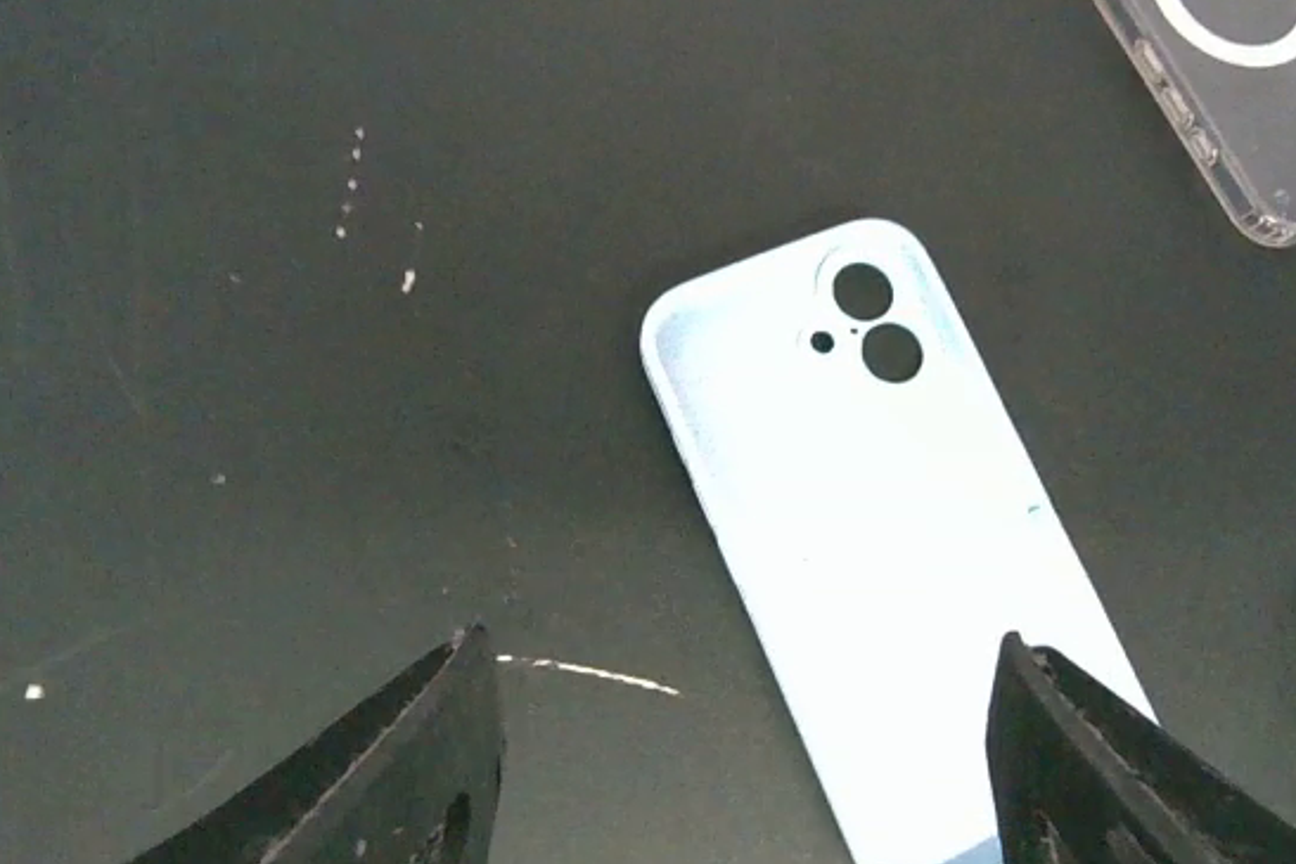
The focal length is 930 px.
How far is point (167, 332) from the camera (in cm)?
22.5
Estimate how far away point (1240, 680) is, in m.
0.231
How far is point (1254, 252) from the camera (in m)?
0.266
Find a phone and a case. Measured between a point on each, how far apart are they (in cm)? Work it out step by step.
Phone: at (892, 538), depth ≈ 22.8 cm
Case: at (1235, 10), depth ≈ 28.4 cm
Offset in the image plane ≈ 19.2 cm
Depth offset = 28.4 − 22.8 = 5.6 cm
Total distance = √(offset in the image plane² + depth offset²) = √(19.2² + 5.6²) = 20.0 cm
